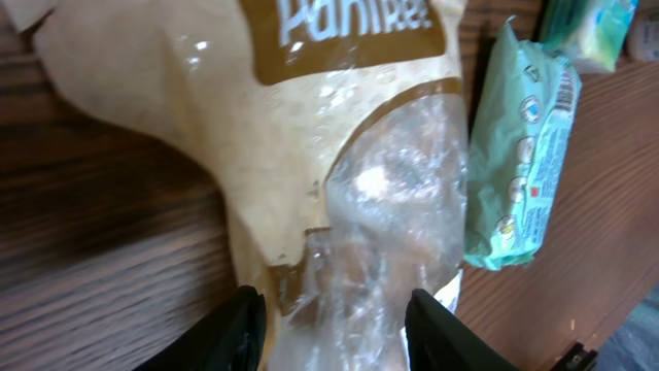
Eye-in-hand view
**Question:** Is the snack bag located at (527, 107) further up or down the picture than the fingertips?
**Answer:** up

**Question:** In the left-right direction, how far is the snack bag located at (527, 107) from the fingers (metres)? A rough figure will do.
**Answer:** 0.09 right

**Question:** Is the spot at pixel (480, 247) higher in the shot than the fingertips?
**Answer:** yes

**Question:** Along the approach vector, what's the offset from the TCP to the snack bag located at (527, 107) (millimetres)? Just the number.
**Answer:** 88

